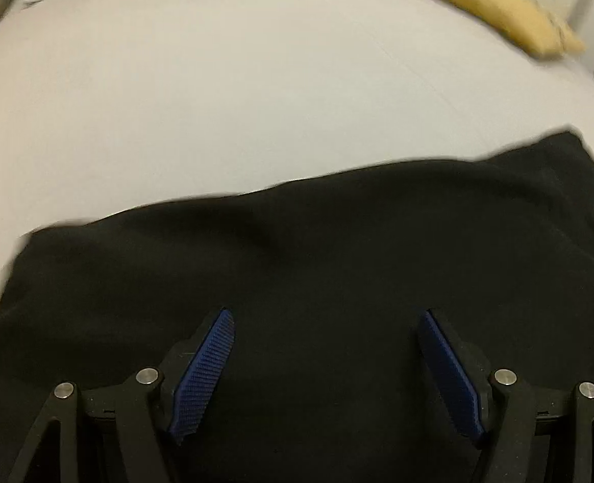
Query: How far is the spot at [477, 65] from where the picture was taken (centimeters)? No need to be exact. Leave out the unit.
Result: 40
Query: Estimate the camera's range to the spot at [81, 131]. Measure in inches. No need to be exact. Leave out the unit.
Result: 10
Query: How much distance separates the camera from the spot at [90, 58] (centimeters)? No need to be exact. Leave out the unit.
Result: 32
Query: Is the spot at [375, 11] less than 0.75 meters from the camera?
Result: Yep.
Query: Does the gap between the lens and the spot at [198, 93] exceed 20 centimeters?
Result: Yep.
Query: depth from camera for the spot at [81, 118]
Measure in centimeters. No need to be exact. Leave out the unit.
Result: 26
